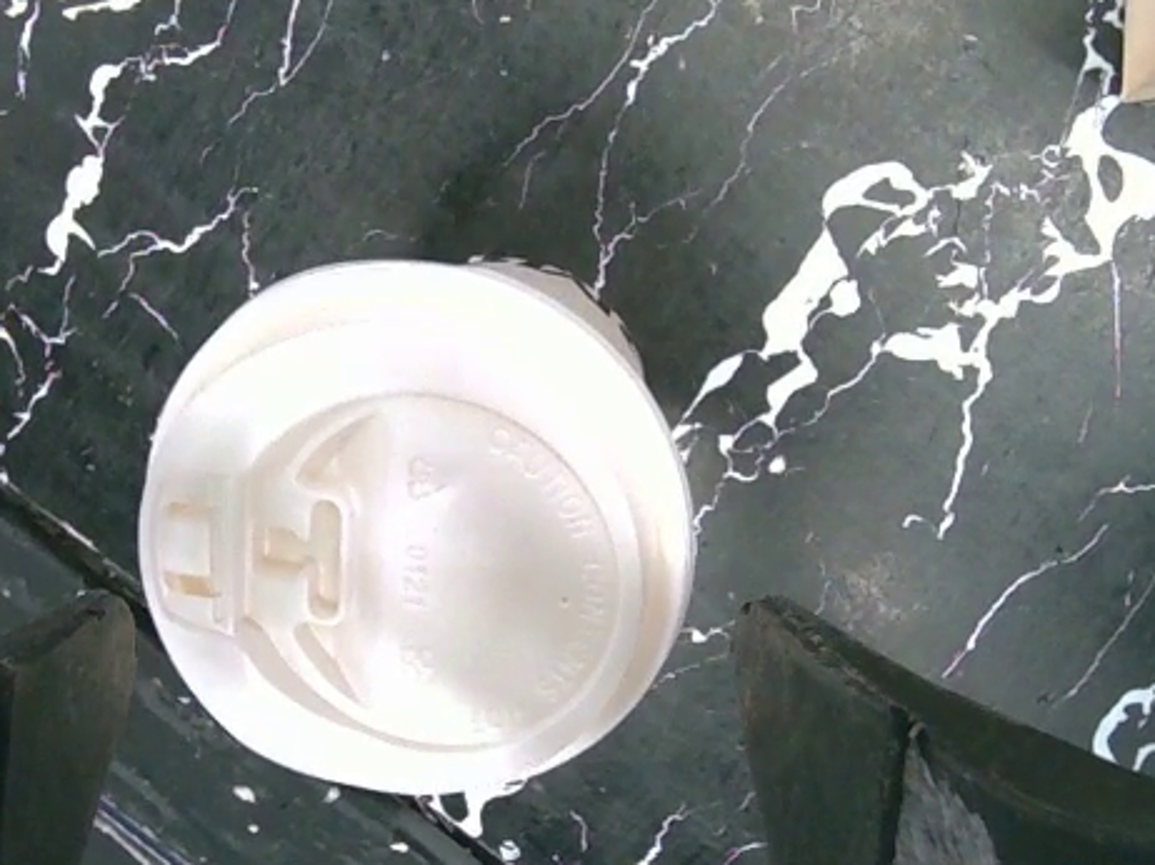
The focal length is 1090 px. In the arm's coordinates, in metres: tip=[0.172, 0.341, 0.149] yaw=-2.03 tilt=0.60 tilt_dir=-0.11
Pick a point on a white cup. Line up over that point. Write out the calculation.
White cup: at (416, 508)
Spot straight below the gripper: (451, 575)
Offset right in the image ~ -0.005 m
Offset up in the image ~ 0.010 m
Image right, in the arm's axes = (cos(yaw), sin(yaw)) = (cos(-2.03), sin(-2.03)) = (-0.443, -0.896)
Image up, in the arm's axes = (-sin(yaw), cos(yaw)) = (0.896, -0.443)
Move = offset right * image right + offset up * image up = -0.005 * (-0.443, -0.896) + 0.010 * (0.896, -0.443) = (0.011, 0.000) m
Goal = tip + move = (0.172, 0.341) + (0.011, 0.000) = (0.183, 0.341) m
Length of the move = sqrt(0.011**2 + 0.000**2) = 0.011 m
Already lined up (within 0.02 m)? 0.011 < 0.02, so yes
